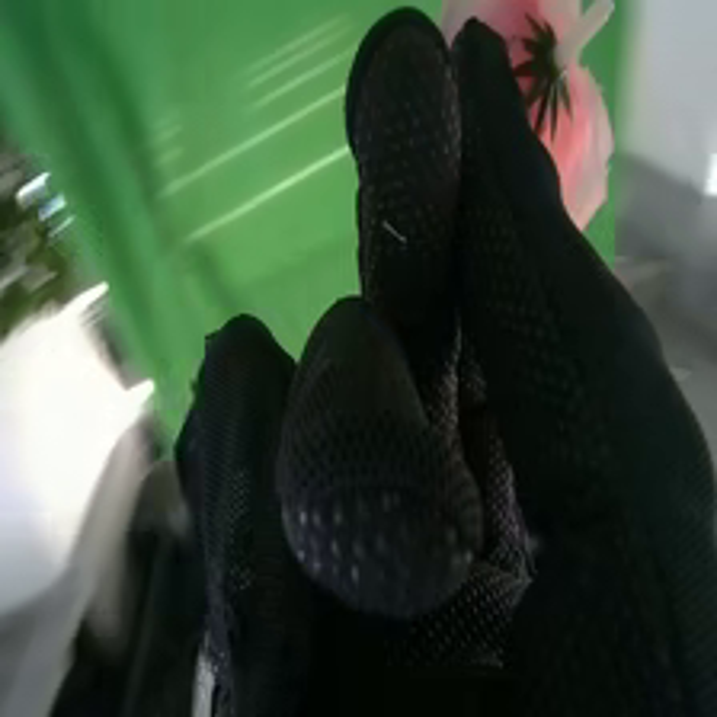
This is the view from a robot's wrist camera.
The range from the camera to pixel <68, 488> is 256cm.
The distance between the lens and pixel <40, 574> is 244cm.
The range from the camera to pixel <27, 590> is 245cm.
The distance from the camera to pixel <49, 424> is 250cm.
